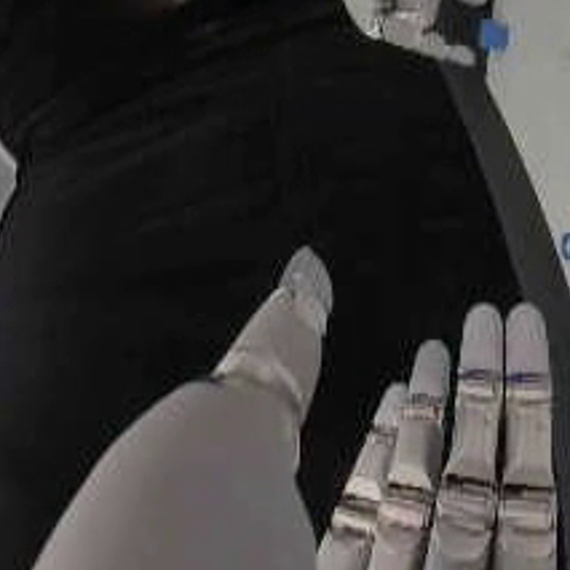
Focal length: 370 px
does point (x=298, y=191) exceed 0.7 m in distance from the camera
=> yes
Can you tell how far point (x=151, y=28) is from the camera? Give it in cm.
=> 135.2
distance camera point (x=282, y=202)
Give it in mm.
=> 932
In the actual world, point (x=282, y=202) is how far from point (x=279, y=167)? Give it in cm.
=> 11.3
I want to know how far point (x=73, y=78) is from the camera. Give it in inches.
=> 54.3
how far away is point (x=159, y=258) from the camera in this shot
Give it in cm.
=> 93.6
